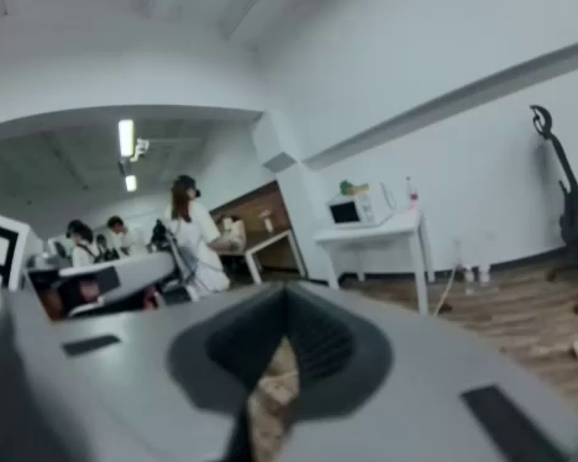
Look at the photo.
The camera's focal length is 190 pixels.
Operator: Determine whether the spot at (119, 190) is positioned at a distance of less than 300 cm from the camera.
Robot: No.
